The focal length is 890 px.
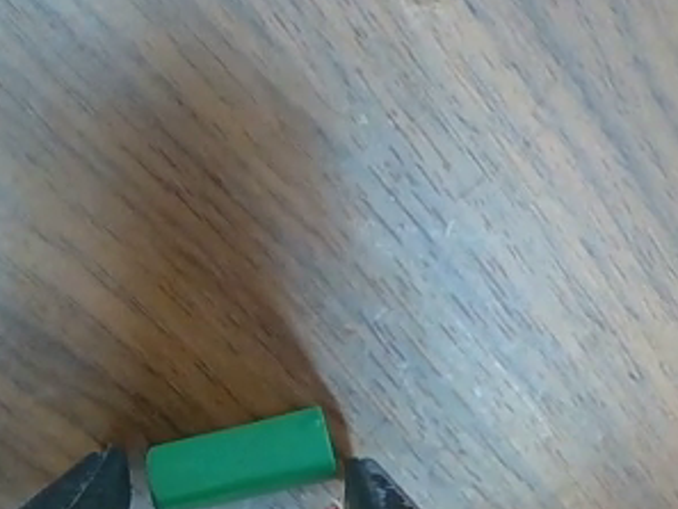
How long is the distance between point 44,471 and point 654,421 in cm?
10.8

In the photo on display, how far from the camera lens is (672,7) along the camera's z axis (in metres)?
0.146

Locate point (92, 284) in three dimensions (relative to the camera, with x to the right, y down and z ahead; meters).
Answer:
(-0.039, 0.005, 0.139)

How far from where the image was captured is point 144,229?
0.456 feet

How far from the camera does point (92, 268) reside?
139mm

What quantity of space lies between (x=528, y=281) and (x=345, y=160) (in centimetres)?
3.7

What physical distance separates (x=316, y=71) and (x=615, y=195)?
2.12 inches

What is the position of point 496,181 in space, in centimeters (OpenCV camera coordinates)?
(2.5, -1.2, 14.7)

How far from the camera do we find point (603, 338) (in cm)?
15.6

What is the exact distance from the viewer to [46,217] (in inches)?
5.36

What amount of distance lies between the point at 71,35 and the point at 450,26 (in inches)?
2.25

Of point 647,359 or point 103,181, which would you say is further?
point 647,359

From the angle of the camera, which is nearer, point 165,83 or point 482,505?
point 165,83

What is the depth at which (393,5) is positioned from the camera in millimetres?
139

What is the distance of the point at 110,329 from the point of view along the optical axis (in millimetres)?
141

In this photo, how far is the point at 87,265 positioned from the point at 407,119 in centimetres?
5.5

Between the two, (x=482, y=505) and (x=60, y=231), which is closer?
(x=60, y=231)

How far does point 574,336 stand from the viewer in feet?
0.509

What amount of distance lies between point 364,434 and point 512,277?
0.037 meters

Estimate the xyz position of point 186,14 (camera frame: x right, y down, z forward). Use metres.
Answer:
(-0.023, -0.035, 0.134)

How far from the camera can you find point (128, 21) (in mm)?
133
